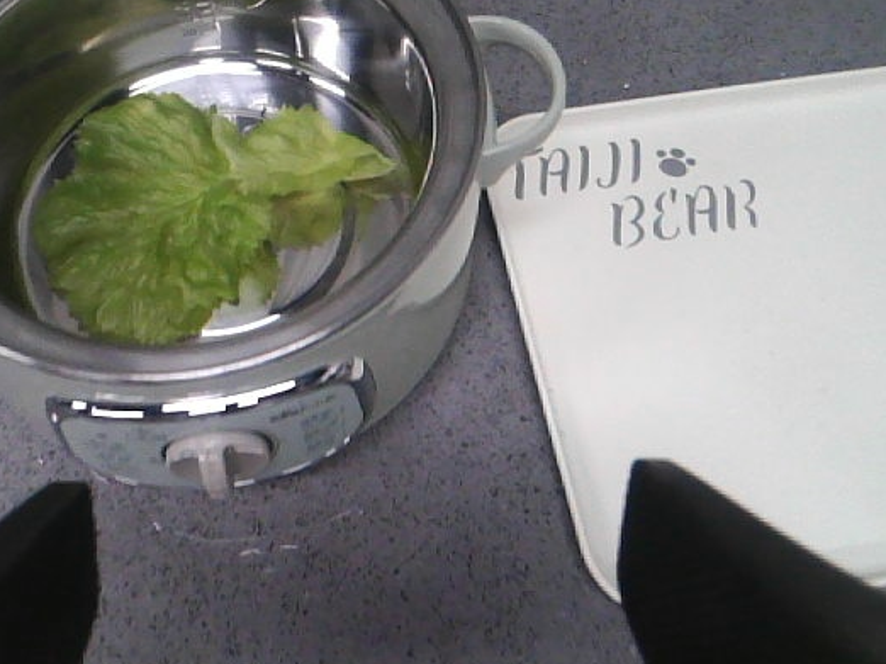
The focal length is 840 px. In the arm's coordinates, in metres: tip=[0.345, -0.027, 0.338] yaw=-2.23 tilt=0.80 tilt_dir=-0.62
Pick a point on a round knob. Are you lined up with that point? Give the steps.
Round knob: at (213, 459)
Where the gripper would land if lowered straight down: (361, 636)
Gap right in the image ≈ -0.052 m
Gap up in the image ≈ 0.053 m
Image right, in the arm's axes = (cos(yaw), sin(yaw)) = (cos(-2.23), sin(-2.23)) = (-0.612, -0.790)
Image up, in the arm's axes = (-sin(yaw), cos(yaw)) = (0.790, -0.612)
Move = gap right * image right + gap up * image up = -0.052 * (-0.612, -0.790) + 0.053 * (0.790, -0.612) = (0.074, 0.009) m
Target = tip + move = (0.345, -0.027) + (0.074, 0.009) = (0.419, -0.018) m
Distance to move = sqrt(0.074^2 + 0.009^2) = 0.075 m
Lined up (within 0.02 m)? 0.075 >= 0.02, so no
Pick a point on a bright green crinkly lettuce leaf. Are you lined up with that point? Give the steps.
Bright green crinkly lettuce leaf: at (175, 209)
Where the gripper would land if lowered straight down: (361, 636)
Gap right in the image ≈ -0.084 m
Gap up in the image ≈ 0.177 m
Image right, in the arm's axes = (cos(yaw), sin(yaw)) = (cos(-2.23), sin(-2.23)) = (-0.612, -0.790)
Image up, in the arm's axes = (-sin(yaw), cos(yaw)) = (0.790, -0.612)
Move = gap right * image right + gap up * image up = -0.084 * (-0.612, -0.790) + 0.177 * (0.790, -0.612) = (0.191, -0.042) m
Target = tip + move = (0.345, -0.027) + (0.191, -0.042) = (0.536, -0.069) m
Distance to move = sqrt(0.191^2 + (-0.042)^2) = 0.196 m
Lined up (within 0.02 m)? 0.196 >= 0.02, so no
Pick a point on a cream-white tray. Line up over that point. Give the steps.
Cream-white tray: at (710, 247)
Where the gripper would land if lowered straight down: (361, 636)
Gap right in the image ≈ 0.182 m
Gap up in the image ≈ 0.191 m
Image right, in the arm's axes = (cos(yaw), sin(yaw)) = (cos(-2.23), sin(-2.23)) = (-0.612, -0.790)
Image up, in the arm's axes = (-sin(yaw), cos(yaw)) = (0.790, -0.612)
Move = gap right * image right + gap up * image up = 0.182 * (-0.612, -0.790) + 0.191 * (0.790, -0.612) = (0.040, -0.261) m
Target = tip + move = (0.345, -0.027) + (0.040, -0.261) = (0.385, -0.288) m
Distance to move = sqrt(0.040^2 + (-0.261)^2) = 0.264 m
Lined up already (within 0.02 m)? 0.264 >= 0.02, so no
